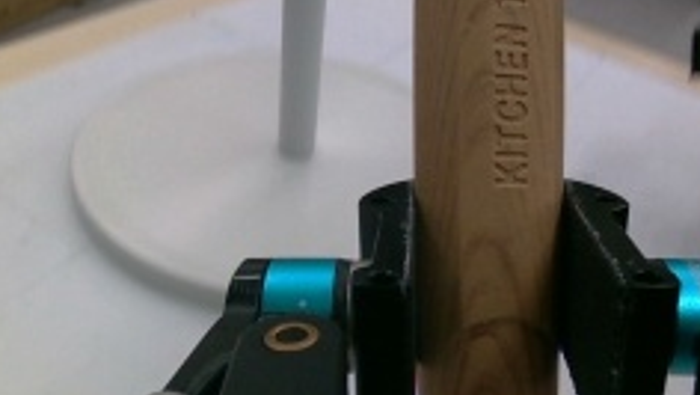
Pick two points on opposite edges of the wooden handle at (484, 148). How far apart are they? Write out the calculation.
True size ≈ 1.9 cm
Opposite edges: (416, 148), (562, 148)
Size in pixels = 562 - 416 = 146 px
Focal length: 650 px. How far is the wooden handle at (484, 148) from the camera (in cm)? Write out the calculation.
Depth = focal length × true size / size in pixels = 650 × 1.9 / 146 = 8.5 cm
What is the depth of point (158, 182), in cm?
29.8
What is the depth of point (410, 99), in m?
0.397
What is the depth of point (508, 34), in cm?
8.4
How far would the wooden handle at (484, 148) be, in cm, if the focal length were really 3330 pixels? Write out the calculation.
Depth = focal length × true size / size in pixels = 3330 × 1.9 / 146 = 43.3 cm
